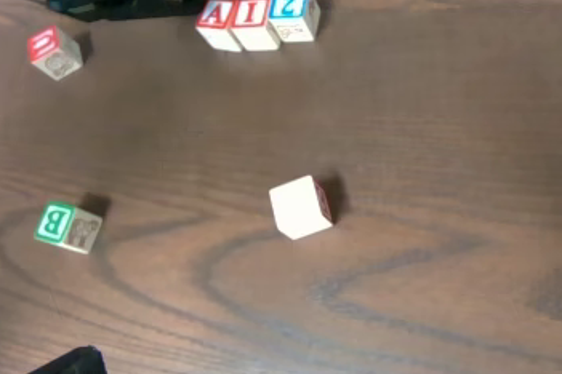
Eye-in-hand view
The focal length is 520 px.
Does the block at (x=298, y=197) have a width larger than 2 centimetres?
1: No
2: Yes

2

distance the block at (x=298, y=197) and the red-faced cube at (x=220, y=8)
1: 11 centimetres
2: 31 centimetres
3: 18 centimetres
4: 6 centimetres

3

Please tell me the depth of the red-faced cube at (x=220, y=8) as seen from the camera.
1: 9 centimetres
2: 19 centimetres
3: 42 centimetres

3

